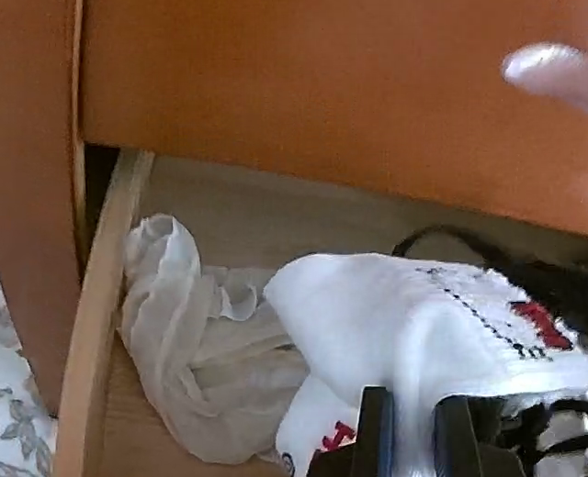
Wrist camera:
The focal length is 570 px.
The depth of the drawer at x=87, y=363 is 7.2 inches.
Looking at pixel x=529, y=92 and pixel x=411, y=206, what sits nearer the lens is pixel x=529, y=92.
Relative to the camera, pixel x=497, y=186 sits at a depth of 8.5 inches.
